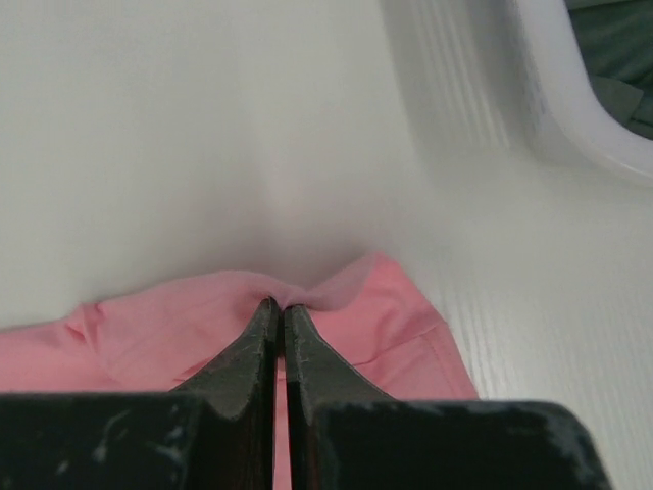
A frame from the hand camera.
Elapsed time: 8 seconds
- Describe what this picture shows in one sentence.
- A dark two-fingered gripper is over a piece of pink fabric on a pale surface, with part of a white-rimmed container holding dark green material in the upper right corner.
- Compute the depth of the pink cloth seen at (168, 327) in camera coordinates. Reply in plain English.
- The pink cloth seen at (168, 327) is at a depth of 9.3 inches.
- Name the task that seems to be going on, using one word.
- Grasping
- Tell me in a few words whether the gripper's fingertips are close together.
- Yes, they're close together.
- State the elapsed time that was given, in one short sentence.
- The elapsed time is 8 seconds.
